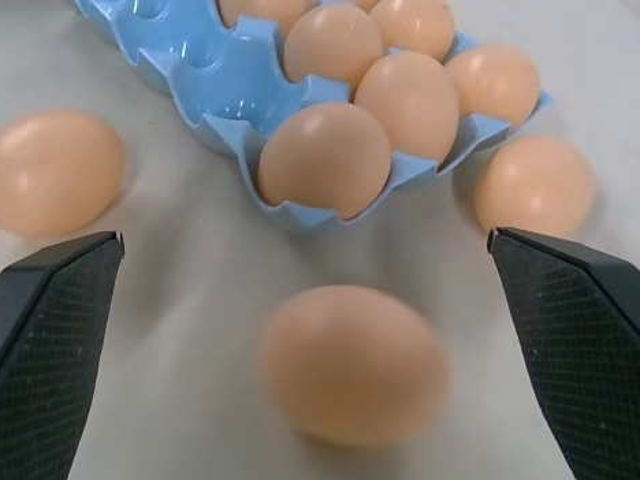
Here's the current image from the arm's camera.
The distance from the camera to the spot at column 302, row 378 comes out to 0.125 metres.
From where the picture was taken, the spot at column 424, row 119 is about 0.188 metres away.
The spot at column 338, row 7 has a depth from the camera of 0.212 metres.
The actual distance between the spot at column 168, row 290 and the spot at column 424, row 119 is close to 0.103 metres.
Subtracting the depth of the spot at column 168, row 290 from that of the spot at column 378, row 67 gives 0.031 metres.
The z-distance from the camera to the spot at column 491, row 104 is 0.211 metres.
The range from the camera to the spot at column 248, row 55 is 0.213 metres.
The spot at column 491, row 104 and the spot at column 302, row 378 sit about 0.139 metres from each other.
